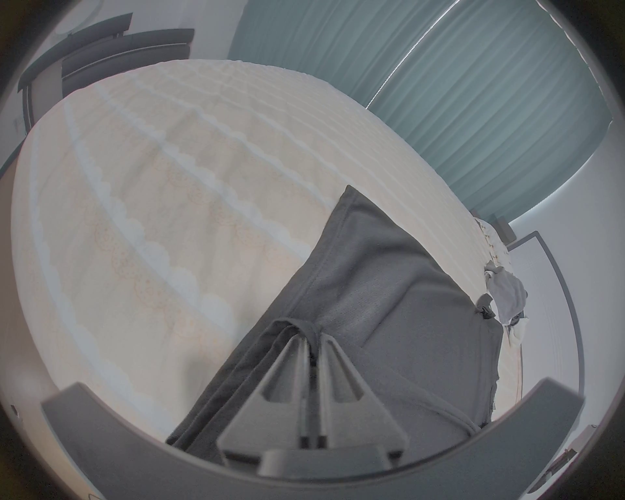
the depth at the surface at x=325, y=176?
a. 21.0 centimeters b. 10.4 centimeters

a.

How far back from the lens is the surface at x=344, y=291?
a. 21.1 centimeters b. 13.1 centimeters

b.

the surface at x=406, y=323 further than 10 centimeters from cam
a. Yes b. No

a.

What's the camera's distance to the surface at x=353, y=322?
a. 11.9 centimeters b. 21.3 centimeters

a.

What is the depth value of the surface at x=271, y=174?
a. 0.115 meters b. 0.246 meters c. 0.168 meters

c.

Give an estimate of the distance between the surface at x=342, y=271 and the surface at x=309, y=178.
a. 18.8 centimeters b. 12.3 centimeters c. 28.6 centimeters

b.

